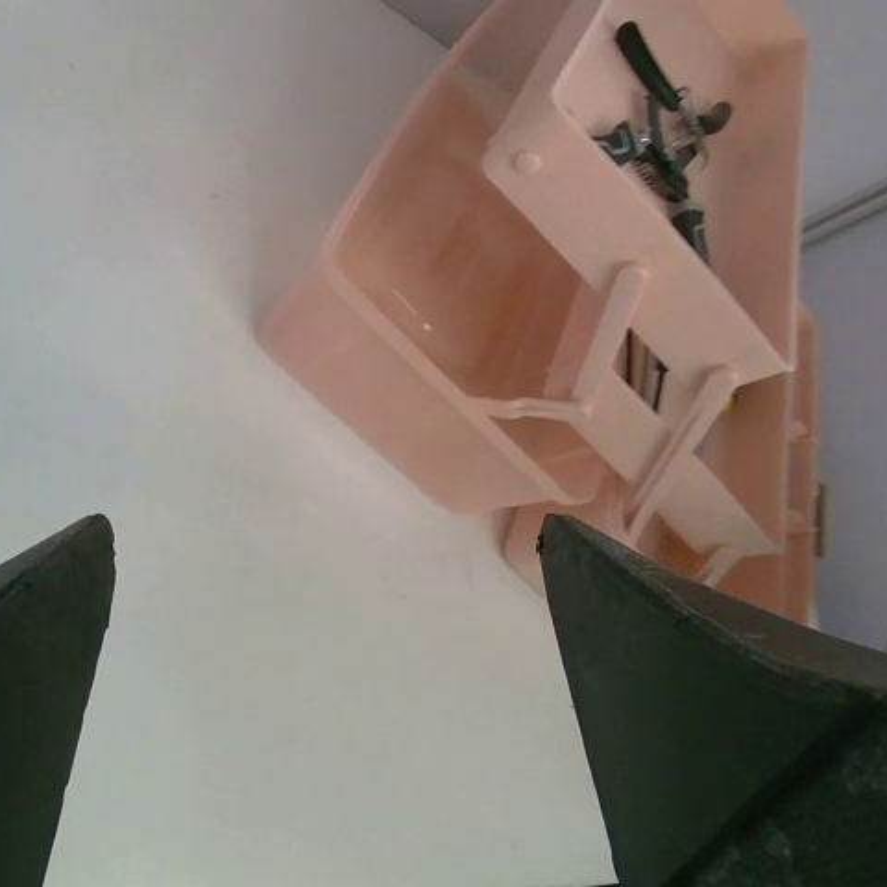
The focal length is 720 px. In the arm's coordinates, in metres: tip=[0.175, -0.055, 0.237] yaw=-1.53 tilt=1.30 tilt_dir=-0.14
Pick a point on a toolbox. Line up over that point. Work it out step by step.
Toolbox: at (435, 416)
Spot straight below the gripper: (52, 638)
Gap right in the picture ~ 0.178 m
Gap up in the picture ~ 0.127 m
Picture right, in the arm's axes = (cos(yaw), sin(yaw)) = (cos(-1.53), sin(-1.53)) = (0.041, -0.999)
Picture up, in the arm's axes = (-sin(yaw), cos(yaw)) = (0.999, 0.041)
Move = gap right * picture right + gap up * picture up = 0.178 * (0.041, -0.999) + 0.127 * (0.999, 0.041) = (0.134, -0.173) m
New position = tip + move = (0.175, -0.055) + (0.134, -0.173) = (0.309, -0.228) m
Distance to move = sqrt(0.134**2 + (-0.173)**2) = 0.219 m
Already lined up (within 0.02 m)? 0.219 >= 0.02, so no
